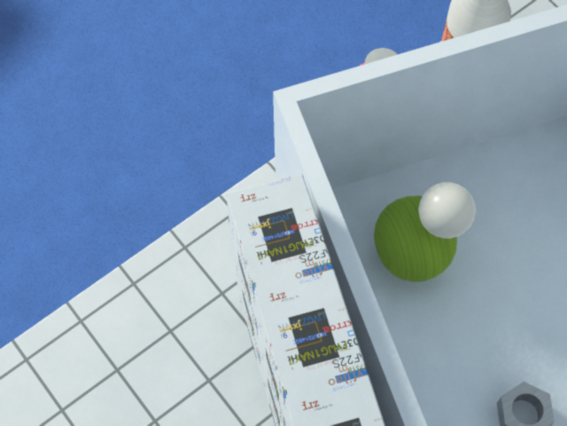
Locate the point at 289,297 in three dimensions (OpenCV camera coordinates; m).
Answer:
(0.004, 0.054, 0.654)

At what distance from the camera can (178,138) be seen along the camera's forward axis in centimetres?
191.5

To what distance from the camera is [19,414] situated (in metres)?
0.828

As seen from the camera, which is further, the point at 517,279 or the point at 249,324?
the point at 517,279

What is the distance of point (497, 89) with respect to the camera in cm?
84.3

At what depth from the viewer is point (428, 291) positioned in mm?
867

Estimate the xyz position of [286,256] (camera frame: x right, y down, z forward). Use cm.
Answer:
(0.2, 2.8, 66.6)

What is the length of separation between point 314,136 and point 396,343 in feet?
0.606

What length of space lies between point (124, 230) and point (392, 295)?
104.2 cm

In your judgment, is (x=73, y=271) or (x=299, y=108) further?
(x=73, y=271)

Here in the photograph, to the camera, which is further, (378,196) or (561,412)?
(378,196)

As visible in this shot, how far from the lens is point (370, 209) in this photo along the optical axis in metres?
0.899

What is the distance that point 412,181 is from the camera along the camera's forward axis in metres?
0.910

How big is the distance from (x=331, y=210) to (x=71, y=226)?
1.199 m

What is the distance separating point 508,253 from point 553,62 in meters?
0.165

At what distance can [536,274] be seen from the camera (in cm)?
87.2

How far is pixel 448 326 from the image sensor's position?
0.854m
